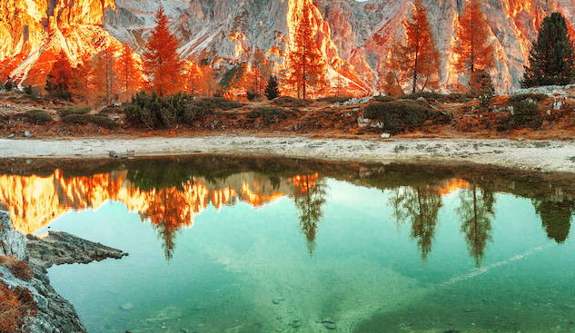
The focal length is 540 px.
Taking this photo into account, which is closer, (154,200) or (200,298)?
(200,298)

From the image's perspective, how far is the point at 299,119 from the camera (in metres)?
46.7

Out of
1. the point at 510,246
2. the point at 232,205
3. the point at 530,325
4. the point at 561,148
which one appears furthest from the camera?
the point at 561,148

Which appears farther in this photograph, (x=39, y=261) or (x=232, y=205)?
(x=232, y=205)

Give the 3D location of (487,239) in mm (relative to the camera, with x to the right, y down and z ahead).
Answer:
(6234, 2169, 17417)

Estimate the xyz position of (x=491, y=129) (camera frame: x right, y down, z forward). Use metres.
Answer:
(14.59, -2.81, 38.71)

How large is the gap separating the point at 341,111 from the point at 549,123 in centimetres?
1657

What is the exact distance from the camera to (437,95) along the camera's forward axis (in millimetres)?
51521

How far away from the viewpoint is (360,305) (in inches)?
504

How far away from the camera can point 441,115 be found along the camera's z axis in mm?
42751

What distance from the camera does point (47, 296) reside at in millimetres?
11875

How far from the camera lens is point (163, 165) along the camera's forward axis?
3481cm

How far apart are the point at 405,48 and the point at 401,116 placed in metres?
18.8

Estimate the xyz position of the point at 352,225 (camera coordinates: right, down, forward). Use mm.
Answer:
(2302, 1977, 19569)

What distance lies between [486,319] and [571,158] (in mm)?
20643

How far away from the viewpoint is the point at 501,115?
130 feet

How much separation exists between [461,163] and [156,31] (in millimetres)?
42525

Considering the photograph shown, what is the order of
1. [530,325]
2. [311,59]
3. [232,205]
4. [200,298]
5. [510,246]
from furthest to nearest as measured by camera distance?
[311,59] → [232,205] → [510,246] → [200,298] → [530,325]

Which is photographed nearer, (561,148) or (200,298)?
(200,298)

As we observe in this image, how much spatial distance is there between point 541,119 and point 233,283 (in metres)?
30.2

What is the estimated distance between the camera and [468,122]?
132 feet

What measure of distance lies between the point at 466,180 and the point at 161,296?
17.8 metres

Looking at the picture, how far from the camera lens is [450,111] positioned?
4342cm
